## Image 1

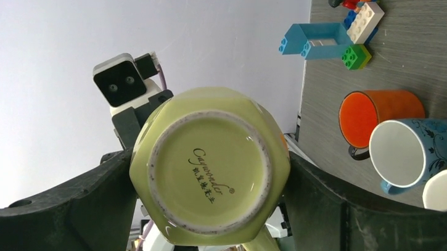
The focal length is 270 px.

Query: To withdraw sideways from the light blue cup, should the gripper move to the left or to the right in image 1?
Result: Left
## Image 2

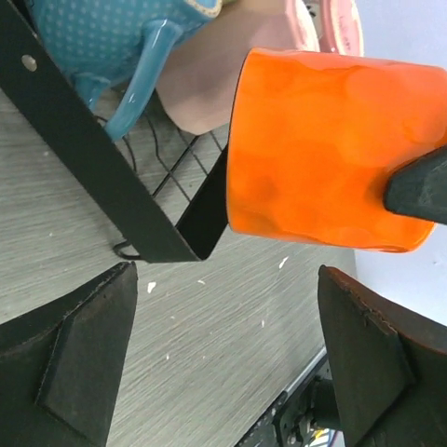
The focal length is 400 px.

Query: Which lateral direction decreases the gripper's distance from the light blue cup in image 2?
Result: Left
